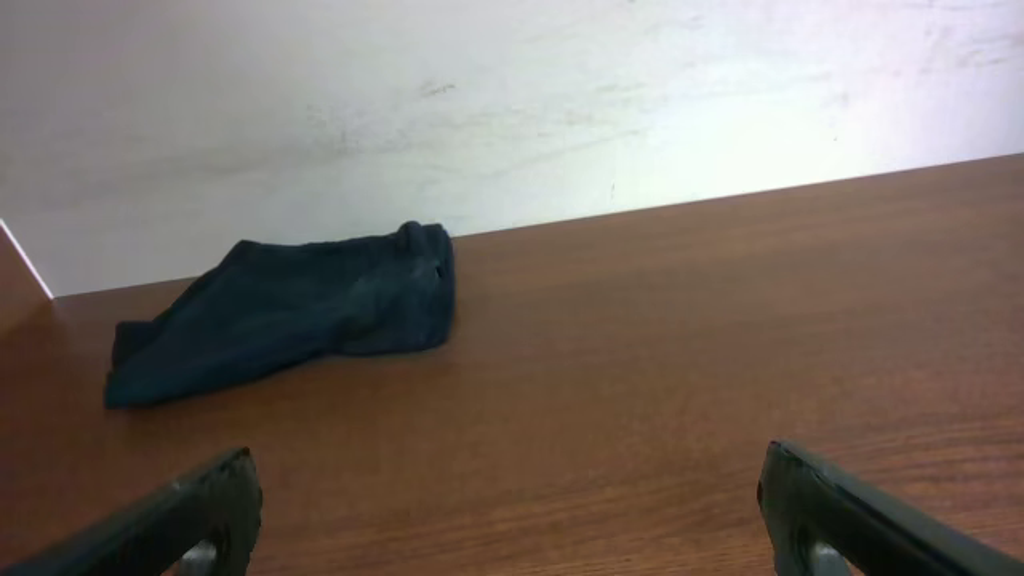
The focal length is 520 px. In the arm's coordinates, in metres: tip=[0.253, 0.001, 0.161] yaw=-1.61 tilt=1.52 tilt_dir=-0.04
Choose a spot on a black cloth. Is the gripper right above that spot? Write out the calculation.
Black cloth: pixel (290, 304)
Where the gripper would land: below the picture
Gap right in the picture ≈ -0.228 m
Gap up in the picture ≈ 0.350 m
Picture right, in the arm's axes = (cos(yaw), sin(yaw)) = (cos(-1.61), sin(-1.61)) = (-0.039, -0.999)
Picture up, in the arm's axes = (-sin(yaw), cos(yaw)) = (0.999, -0.039)
Move = gap right × picture right + gap up × picture up = -0.228 × (-0.039, -0.999) + 0.350 × (0.999, -0.039) = (0.359, 0.214) m
Goal = tip + move = (0.253, 0.001) + (0.359, 0.214) = (0.612, 0.215) m
Length of the move = √(0.359² + 0.214²) = 0.418 m
Lined up (within 0.02 m)? 0.418 ≥ 0.02, so no
